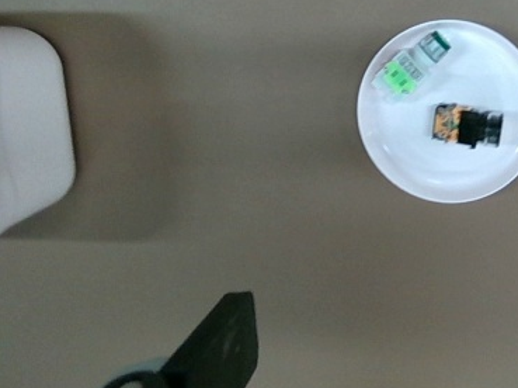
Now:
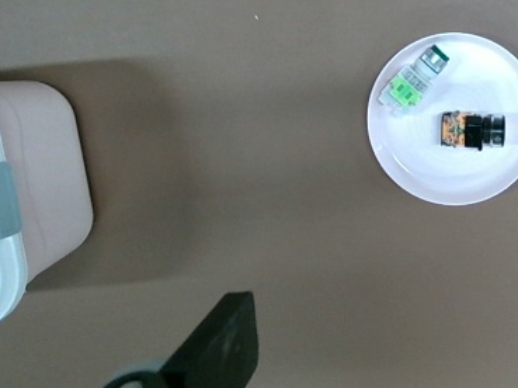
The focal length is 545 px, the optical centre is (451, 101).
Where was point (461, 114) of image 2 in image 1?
[457, 108]
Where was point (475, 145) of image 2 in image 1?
[468, 142]
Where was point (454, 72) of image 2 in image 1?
[454, 62]
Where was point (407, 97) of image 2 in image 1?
[401, 84]
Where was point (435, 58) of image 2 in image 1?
[435, 45]
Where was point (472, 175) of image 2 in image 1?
[463, 172]
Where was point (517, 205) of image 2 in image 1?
[507, 209]
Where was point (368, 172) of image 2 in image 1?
[355, 157]
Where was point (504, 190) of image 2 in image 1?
[497, 191]
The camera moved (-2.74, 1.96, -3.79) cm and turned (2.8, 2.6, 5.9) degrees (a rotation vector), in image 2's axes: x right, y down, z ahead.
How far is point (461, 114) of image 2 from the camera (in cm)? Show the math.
Match in image 1: (457, 108)
Lens distortion: small
Without the rotation = (457, 108) rotated by (-2.8, -2.6, -5.9) degrees = (434, 135)
Shift in x = 434 − 461 = -27 px
Pixels from centre = 434 − 451 = -17 px
Depth = (focal length × move right − pixels from centre × move ahead) / shift = (545 × (-2.74) − (-17) × (-3.79)) / (-27) = (-1493.3 − 64.43) / (-27) = -1557.73 / (-27) = 57.7 cm
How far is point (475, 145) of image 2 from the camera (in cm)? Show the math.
Match in image 1: (468, 142)
Lens distortion: small
Without the rotation = (468, 142) rotated by (-2.8, -2.6, -5.9) degrees = (449, 168)
Shift in x = 449 − 475 = -26 px
Pixels from centre = 449 − 451 = -2 px
Depth = (focal length × move right − pixels from centre × move ahead) / shift = (545 × (-2.74) − (-2) × (-3.79)) / (-26) = (-1493.3 − 7.58) / (-26) = -1500.88 / (-26) = 57.7 cm
